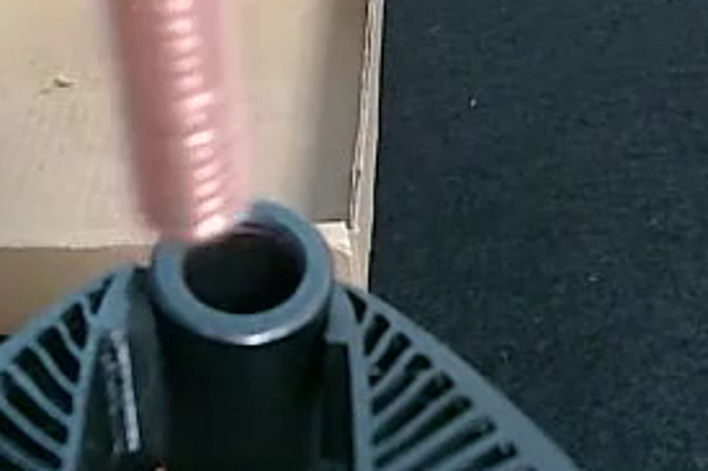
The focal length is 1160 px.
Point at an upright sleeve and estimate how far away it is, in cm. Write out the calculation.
Position in the image: (238, 413)
Edge pixels: (161, 373), (326, 349)
Apparent span = sqrt((326 - 161)^2 + (373 - 349)^2) = 167 px
Real span ≈ 1.8 cm
Distance from the camera = focal length * real span / apparent span = 1160 * 1.8 / 167 = 12.5 cm
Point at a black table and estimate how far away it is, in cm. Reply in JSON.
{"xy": [688, 158], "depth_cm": 30.2}
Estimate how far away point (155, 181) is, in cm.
10.5
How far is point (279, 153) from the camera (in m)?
0.32
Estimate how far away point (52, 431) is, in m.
0.11
